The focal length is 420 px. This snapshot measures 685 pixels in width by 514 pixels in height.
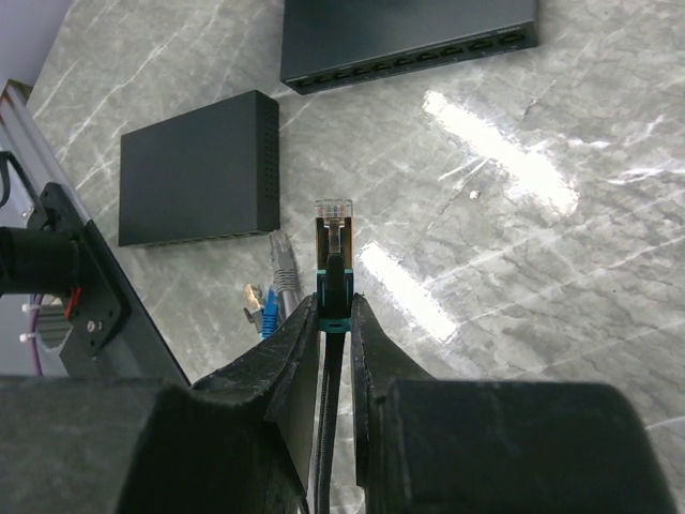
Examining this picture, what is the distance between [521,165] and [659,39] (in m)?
0.083

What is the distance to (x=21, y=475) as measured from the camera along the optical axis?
0.030 metres

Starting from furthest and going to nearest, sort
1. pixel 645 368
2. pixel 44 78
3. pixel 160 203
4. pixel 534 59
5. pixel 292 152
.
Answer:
pixel 44 78 → pixel 160 203 → pixel 292 152 → pixel 534 59 → pixel 645 368

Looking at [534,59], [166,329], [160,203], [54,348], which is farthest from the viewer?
[54,348]

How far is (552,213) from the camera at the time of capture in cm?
21.8

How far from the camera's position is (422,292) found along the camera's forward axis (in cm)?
25.0

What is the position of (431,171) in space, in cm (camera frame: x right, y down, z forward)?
(4.9, -4.9, 25.2)

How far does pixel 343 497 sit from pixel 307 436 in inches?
7.57

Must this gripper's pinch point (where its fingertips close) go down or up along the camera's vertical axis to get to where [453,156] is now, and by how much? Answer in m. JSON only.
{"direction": "up", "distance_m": 0.076}

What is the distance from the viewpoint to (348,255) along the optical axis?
0.138m

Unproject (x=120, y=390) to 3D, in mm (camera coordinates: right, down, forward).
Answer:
(-19, 11, 34)

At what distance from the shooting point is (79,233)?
42.1cm

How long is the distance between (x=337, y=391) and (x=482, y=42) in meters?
0.197

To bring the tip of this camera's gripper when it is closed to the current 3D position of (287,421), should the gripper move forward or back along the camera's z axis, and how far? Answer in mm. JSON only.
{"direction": "back", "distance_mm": 73}

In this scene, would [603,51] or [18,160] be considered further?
[18,160]

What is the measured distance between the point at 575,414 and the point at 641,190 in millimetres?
212

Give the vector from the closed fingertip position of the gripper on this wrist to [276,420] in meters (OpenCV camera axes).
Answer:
(-0.006, 0.007, -0.084)

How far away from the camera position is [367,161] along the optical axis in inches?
10.80

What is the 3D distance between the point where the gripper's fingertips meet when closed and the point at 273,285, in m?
0.151

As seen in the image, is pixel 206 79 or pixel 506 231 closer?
pixel 506 231

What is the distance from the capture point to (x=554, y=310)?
215mm

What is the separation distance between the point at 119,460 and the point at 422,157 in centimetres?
24.5

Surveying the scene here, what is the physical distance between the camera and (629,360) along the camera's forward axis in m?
0.198

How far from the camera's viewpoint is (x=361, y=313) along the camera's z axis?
122 millimetres

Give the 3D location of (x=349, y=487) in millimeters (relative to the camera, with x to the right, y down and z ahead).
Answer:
(-1, 148, 265)

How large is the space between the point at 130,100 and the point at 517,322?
1.326 ft

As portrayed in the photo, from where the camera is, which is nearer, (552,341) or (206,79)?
(552,341)
